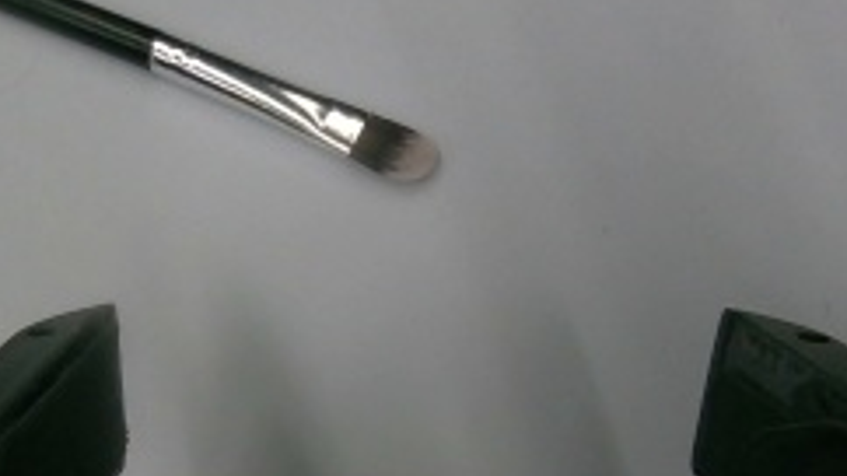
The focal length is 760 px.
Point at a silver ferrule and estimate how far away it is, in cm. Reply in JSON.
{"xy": [295, 110], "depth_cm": 13.7}
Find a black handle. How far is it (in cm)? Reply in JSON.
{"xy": [120, 36], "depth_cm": 14.1}
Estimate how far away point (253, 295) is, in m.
0.131
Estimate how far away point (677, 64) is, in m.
0.136
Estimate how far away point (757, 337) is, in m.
0.085
